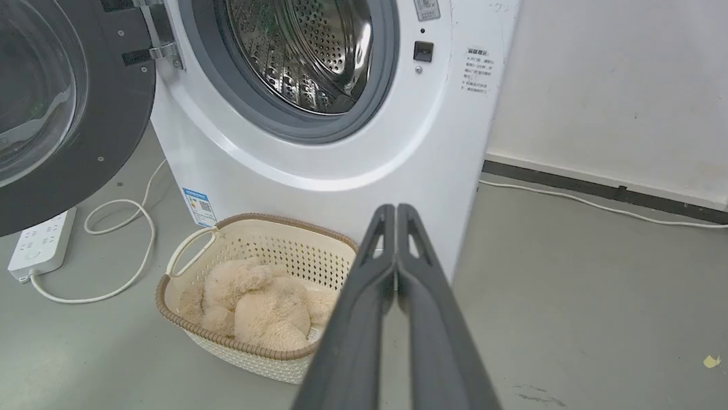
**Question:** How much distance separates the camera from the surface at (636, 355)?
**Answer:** ~58.1cm

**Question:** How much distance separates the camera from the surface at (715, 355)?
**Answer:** ~56.7cm

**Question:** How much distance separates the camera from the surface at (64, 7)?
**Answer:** ~41.5cm

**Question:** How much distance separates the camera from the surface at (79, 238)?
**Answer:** ~84.8cm

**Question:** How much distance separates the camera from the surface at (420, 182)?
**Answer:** ~47.8cm

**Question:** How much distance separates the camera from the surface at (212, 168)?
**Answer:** ~65.9cm

